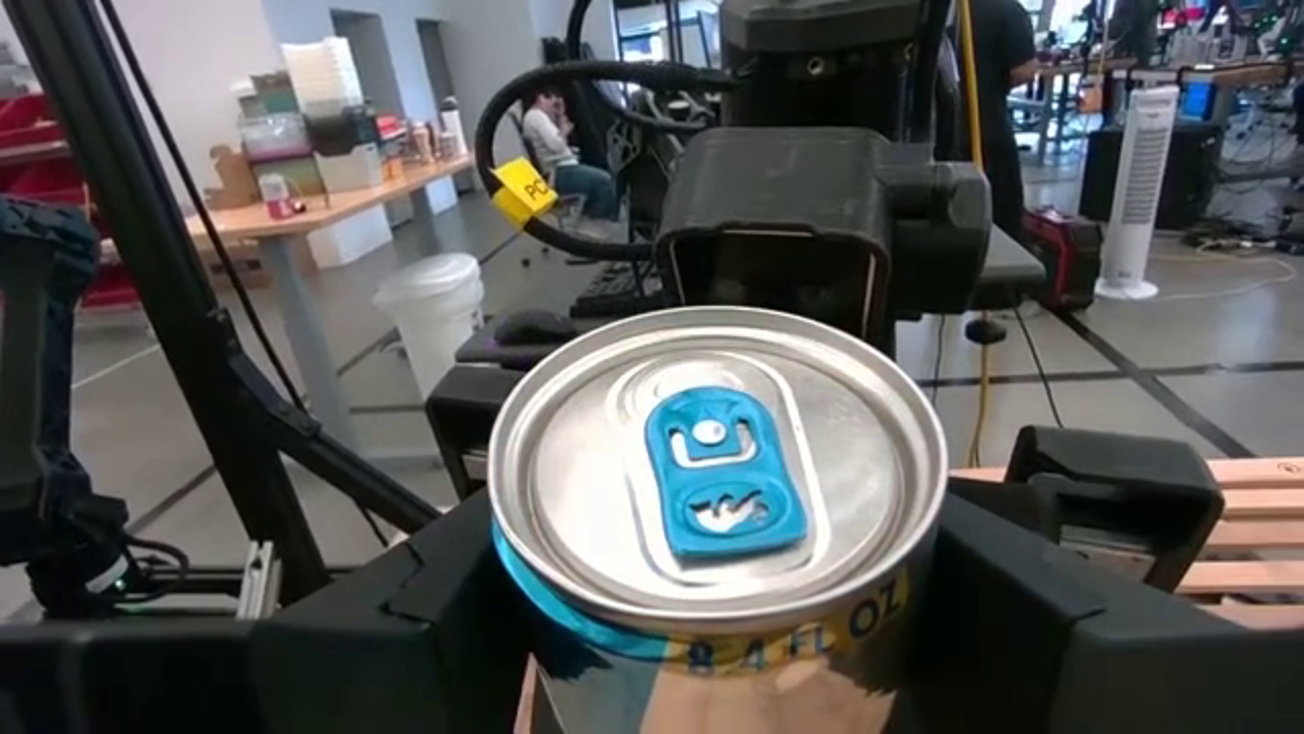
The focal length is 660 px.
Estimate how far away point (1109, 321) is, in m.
2.84
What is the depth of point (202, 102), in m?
4.03
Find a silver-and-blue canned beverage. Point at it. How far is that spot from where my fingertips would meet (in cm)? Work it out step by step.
Where the fingertips would meet: pixel (709, 483), depth ≈ 10.9 cm
Silver-and-blue canned beverage: pixel (718, 447), depth ≈ 7.6 cm
Ahead = object depth − fingertip depth = 7.6 − 10.9 = -3.3 cm
Right of the fingertips ≈ -0.2 cm
Down from the fingertips ≈ -1.0 cm
Distance = √(ahead² + right² + down²) = √((-3.3)² + (-0.2)² + (-1.0)²) = 3.5 cm
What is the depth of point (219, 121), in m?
4.10
